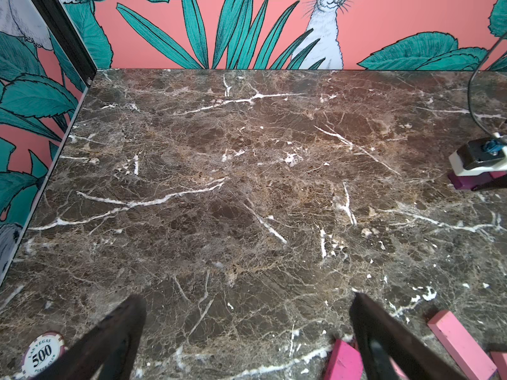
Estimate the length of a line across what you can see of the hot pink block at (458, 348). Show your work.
Actual size ≈ 3.3 cm
Endpoints: (451, 355), (472, 337)
Size in pixels = √((472 - 451)² + (355 - 337)²) = 28 px
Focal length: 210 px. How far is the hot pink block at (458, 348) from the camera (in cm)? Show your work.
Depth = focal length × actual size / size in pixels = 210 × 3.3 / 28 = 24.8 cm
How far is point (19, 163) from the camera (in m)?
0.345
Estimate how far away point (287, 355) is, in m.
0.245
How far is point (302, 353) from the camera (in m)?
0.246
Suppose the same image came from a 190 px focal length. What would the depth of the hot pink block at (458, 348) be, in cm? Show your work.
Depth = focal length × actual size / size in pixels = 190 × 3.3 / 28 = 22.4 cm
